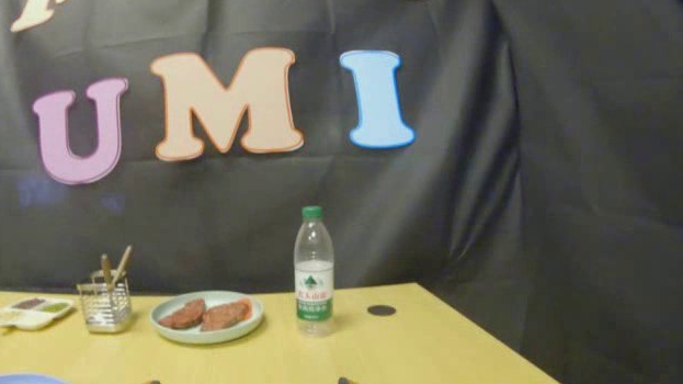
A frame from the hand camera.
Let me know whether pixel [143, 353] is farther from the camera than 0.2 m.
Yes
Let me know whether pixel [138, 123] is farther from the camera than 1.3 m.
No
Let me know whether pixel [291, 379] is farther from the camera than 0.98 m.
No
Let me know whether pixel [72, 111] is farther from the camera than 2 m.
No
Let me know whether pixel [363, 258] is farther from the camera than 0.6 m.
Yes
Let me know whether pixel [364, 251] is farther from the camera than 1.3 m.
No
